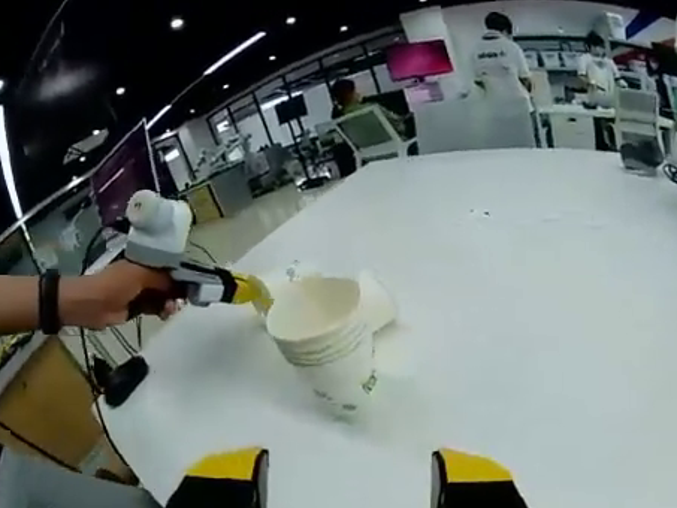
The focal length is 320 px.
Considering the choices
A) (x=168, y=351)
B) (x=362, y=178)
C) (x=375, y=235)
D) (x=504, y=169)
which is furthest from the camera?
(x=362, y=178)

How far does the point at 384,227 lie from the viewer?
23.67 inches

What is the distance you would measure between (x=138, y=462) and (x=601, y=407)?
47.6 cm

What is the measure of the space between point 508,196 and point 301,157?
4.363 meters

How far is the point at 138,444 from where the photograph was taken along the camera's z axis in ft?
0.905

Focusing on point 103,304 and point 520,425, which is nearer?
point 520,425

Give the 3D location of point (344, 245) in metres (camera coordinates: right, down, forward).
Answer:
(0.011, -0.015, 0.584)

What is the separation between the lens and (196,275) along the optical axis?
0.322 metres

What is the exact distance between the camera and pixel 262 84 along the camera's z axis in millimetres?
4966

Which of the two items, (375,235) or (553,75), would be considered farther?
(553,75)

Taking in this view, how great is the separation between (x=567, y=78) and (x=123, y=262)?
16.582 ft

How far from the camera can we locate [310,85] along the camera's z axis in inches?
191.34

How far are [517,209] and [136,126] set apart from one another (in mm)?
824

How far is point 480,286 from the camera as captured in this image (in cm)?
35.8

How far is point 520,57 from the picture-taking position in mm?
1504

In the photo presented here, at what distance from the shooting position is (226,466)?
3.11 inches

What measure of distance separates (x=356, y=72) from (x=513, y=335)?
5.291 metres

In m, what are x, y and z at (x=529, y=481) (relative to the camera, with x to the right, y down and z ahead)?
(0.133, 0.151, 0.144)

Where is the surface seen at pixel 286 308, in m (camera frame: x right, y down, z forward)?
(-0.040, 0.042, 0.238)

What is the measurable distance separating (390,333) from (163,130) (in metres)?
6.462

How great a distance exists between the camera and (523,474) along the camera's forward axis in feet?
0.495

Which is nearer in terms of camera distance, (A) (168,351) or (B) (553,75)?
(A) (168,351)

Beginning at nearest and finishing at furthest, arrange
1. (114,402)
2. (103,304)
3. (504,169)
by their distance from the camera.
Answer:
(103,304) < (114,402) < (504,169)
